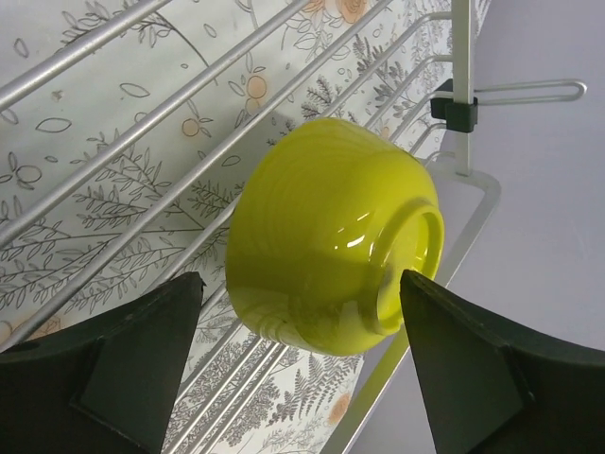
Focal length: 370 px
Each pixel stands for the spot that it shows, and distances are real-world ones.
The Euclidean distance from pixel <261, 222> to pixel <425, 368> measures 72mm.
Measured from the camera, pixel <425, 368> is 118mm away.
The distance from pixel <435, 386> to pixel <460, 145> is 177mm.
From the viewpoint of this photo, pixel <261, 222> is 130mm away.
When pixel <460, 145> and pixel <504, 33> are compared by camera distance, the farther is pixel <504, 33>.
